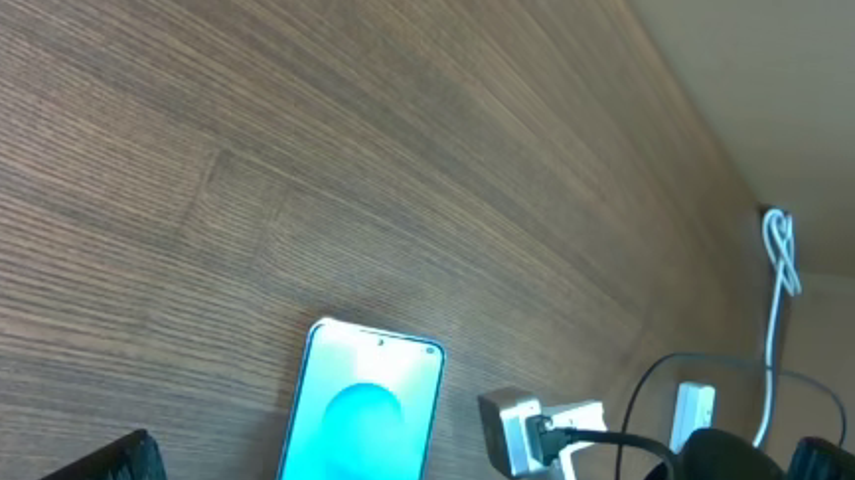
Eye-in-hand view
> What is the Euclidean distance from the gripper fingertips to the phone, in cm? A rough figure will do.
Roughly 25 centimetres.
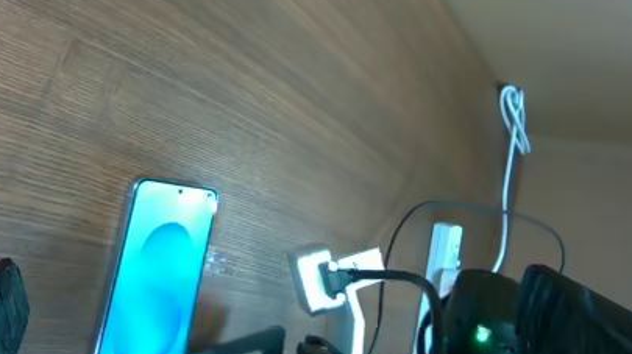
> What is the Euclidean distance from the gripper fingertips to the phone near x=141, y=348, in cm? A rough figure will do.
Roughly 26 centimetres.
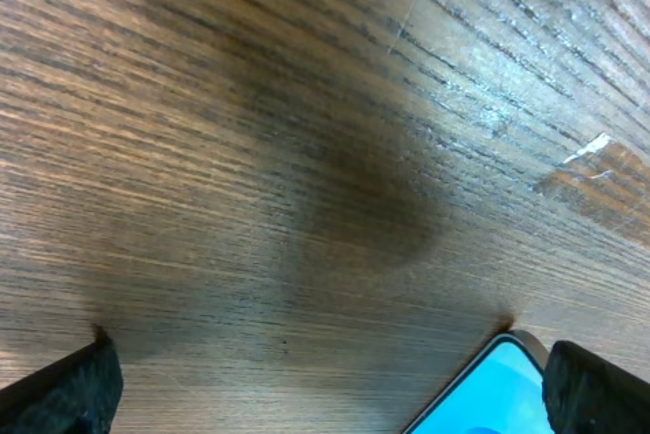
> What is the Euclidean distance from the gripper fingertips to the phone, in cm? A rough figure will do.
Roughly 7 centimetres.
